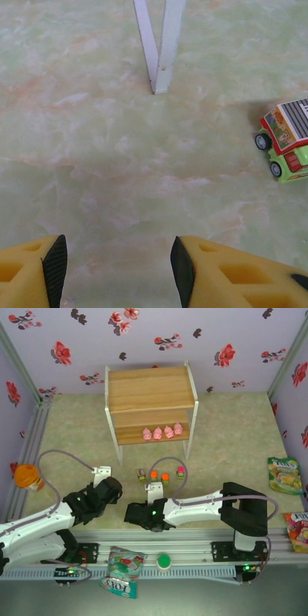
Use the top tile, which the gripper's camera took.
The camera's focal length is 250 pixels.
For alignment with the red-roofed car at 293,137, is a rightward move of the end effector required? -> Yes
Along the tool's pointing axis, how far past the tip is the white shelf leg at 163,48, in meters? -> 0.110
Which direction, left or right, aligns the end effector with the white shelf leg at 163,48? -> right
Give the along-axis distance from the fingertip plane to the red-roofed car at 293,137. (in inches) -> 3.1
